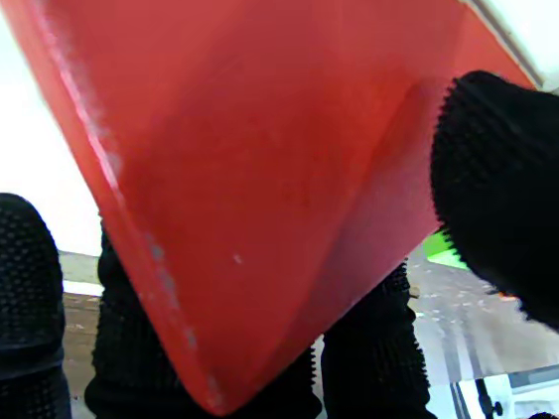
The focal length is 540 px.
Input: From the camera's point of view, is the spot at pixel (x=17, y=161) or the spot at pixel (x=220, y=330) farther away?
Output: the spot at pixel (x=17, y=161)
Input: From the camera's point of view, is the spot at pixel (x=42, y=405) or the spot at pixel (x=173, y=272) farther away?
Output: the spot at pixel (x=42, y=405)
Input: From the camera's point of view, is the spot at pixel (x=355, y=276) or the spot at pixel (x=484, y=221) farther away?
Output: the spot at pixel (x=355, y=276)
